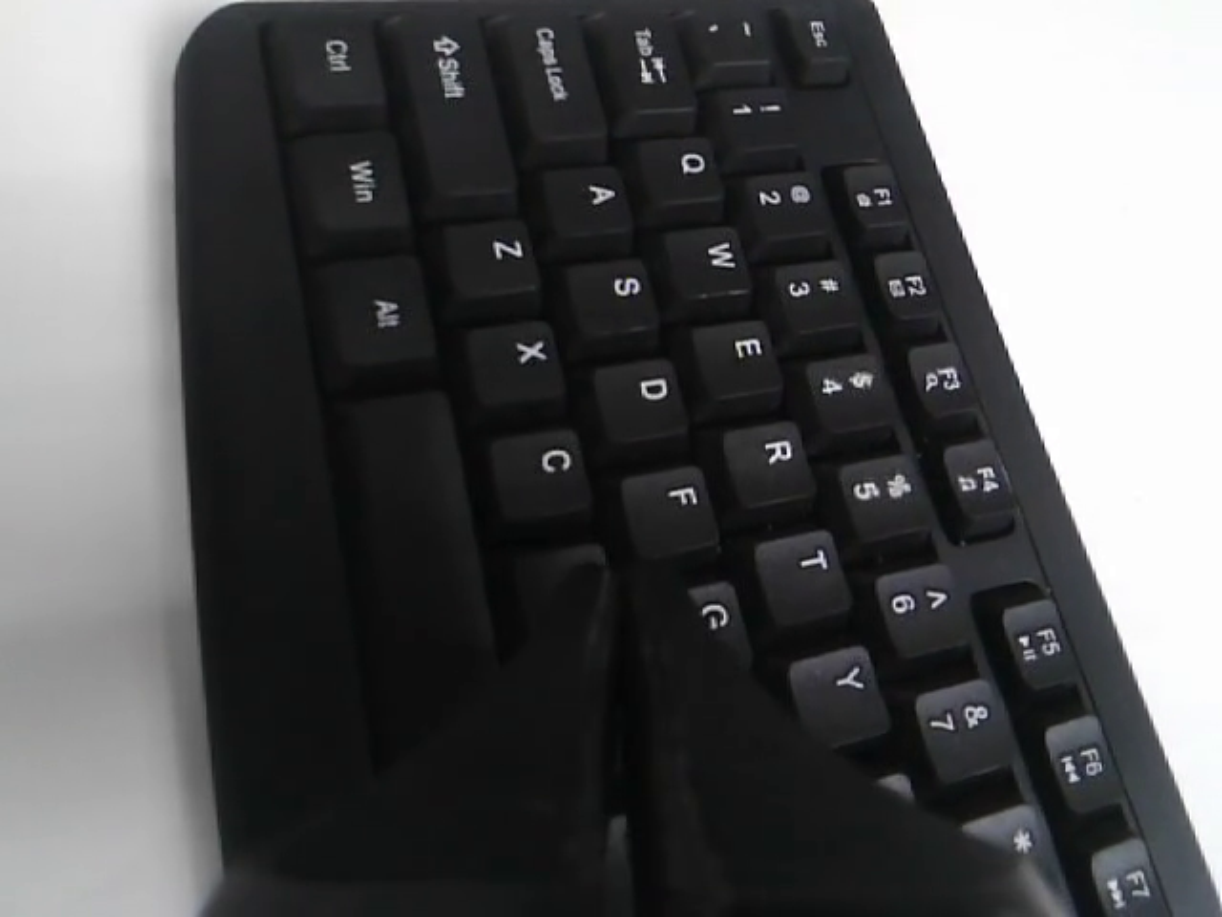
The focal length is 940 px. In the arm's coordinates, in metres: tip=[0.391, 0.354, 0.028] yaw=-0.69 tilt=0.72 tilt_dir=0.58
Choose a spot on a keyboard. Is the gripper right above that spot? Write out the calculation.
Keyboard: pixel (558, 287)
Where the gripper would land: (585, 690)
Error right in the image ≈ -0.006 m
Error up in the image ≈ 0.065 m
Image right, in the arm's axes = (cos(yaw), sin(yaw)) = (cos(-0.69), sin(-0.69)) = (0.771, -0.637)
Image up, in the arm's axes = (-sin(yaw), cos(yaw)) = (0.637, 0.771)
Move = error right × image right + error up × image up = -0.006 × (0.771, -0.637) + 0.065 × (0.637, 0.771) = (0.037, 0.054) m
New position = tip + move = (0.391, 0.354) + (0.037, 0.054) = (0.428, 0.408) m
Length of the move = √(0.037² + 0.054²) = 0.065 m
Lined up (within 0.02 m)? 0.065 ≥ 0.02, so no
